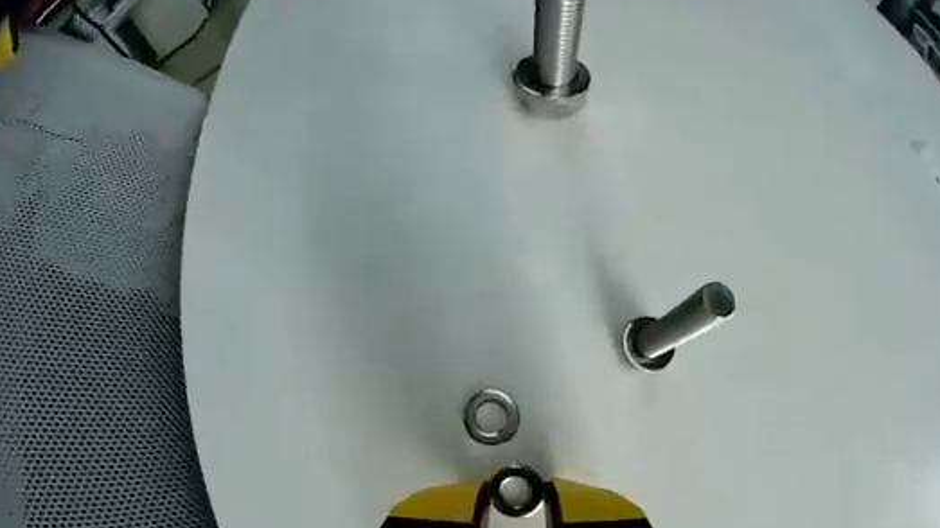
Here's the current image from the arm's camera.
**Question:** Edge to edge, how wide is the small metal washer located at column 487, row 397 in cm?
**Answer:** 1.9

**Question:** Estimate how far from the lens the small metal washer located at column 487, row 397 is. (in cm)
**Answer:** 12.7

